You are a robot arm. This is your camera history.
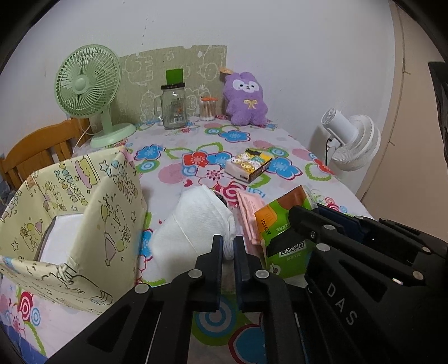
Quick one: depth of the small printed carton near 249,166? About 27.4 cm.
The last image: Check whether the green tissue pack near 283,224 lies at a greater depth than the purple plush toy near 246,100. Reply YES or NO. NO.
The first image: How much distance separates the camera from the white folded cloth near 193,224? About 12.7 cm.
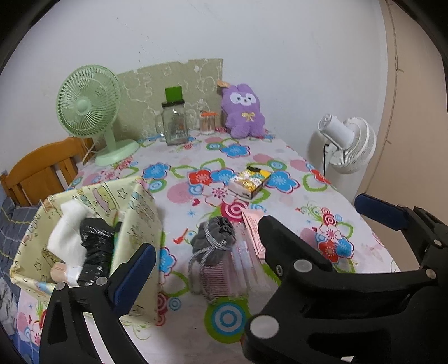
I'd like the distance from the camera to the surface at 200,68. About 49.2 cm.
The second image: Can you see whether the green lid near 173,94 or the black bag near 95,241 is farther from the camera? The green lid.
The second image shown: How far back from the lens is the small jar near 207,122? About 55.3 cm.
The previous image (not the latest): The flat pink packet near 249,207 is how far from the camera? About 21.1 cm.
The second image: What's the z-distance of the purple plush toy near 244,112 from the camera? About 51.1 cm.
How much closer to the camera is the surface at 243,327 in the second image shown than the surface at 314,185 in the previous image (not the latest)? 13.5 cm.
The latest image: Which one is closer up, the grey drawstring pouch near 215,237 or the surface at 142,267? The surface at 142,267.
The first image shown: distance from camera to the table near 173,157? About 34.1 cm.
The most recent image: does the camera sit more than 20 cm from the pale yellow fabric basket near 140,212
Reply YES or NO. NO.
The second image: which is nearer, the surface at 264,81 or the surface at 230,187 The surface at 230,187.
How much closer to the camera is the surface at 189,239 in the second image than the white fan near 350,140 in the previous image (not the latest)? 31.6 cm.
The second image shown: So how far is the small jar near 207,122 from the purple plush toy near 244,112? About 13.0 cm.
